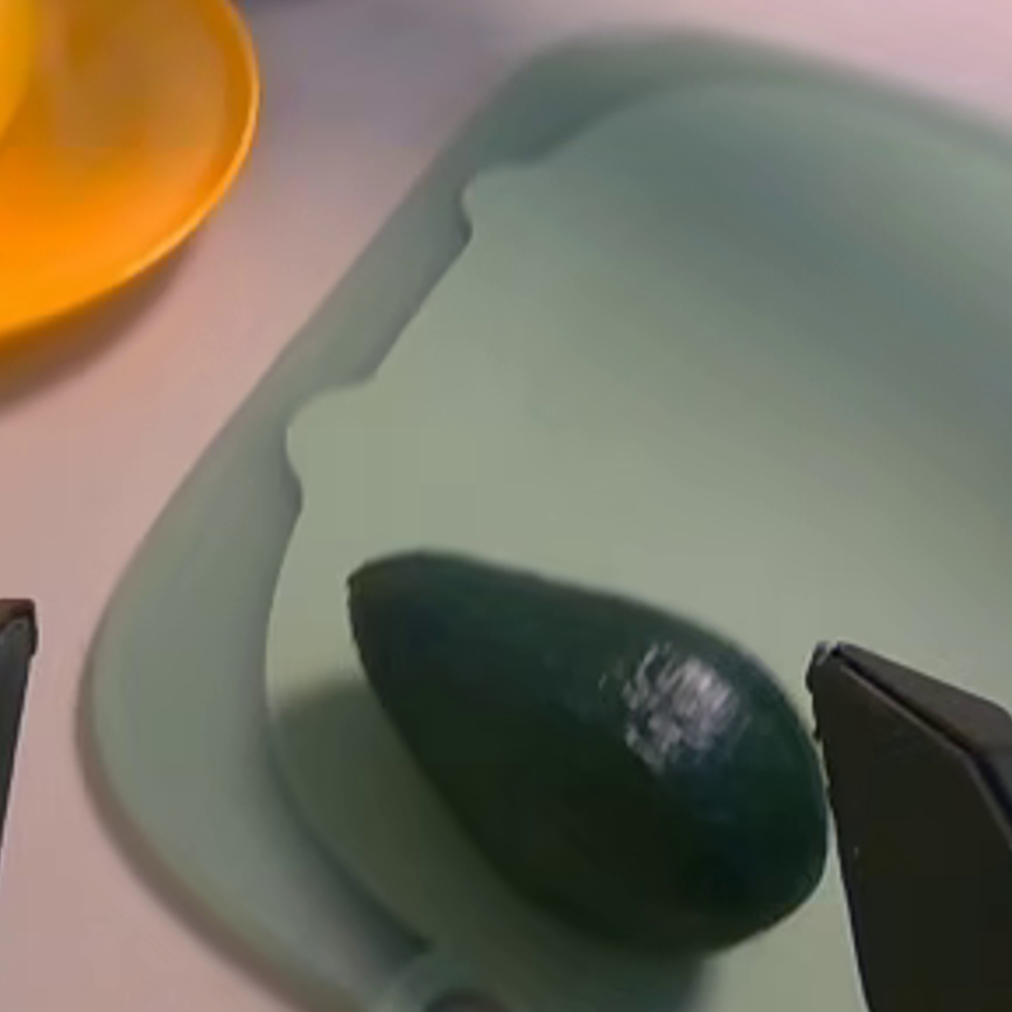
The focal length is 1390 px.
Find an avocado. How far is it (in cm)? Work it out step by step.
Position in the image: (625, 761)
Endpoints: (525, 894), (631, 601)
Apparent size = sqrt((631 - 525)^2 + (894 - 601)^2) = 312 px
True size: about 5.3 cm
Depth = focal length * true size / apparent size = 1390 * 5.3 / 312 = 23.6 cm
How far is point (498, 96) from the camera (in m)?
0.402
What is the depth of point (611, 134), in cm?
39.3
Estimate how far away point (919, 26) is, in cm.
42.9
